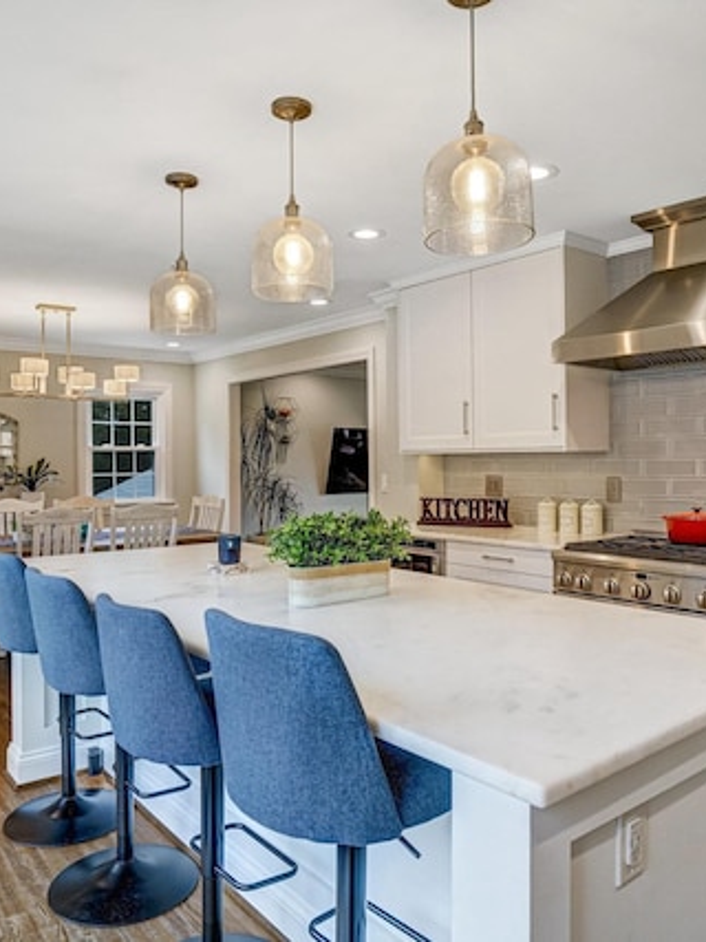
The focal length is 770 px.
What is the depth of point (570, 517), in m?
3.98
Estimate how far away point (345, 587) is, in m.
2.02
